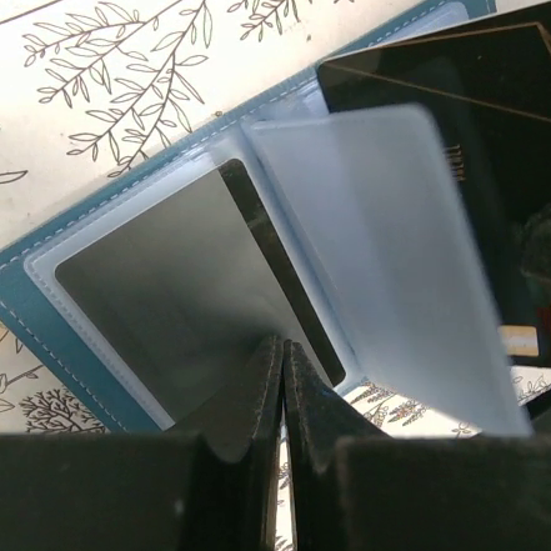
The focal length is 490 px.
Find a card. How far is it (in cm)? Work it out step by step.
Location: (185, 287)
Endpoints: (119, 355), (293, 268)
Size in pixels = sqrt((293 - 119)^2 + (355 - 268)^2) = 195 px
Physical size ≈ 5.5 cm
Distance = focal length * physical size / size in pixels = 490 * 5.5 / 195 = 13.8 cm
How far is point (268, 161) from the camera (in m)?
0.132
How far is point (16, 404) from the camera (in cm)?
13.4
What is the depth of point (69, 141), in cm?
11.7
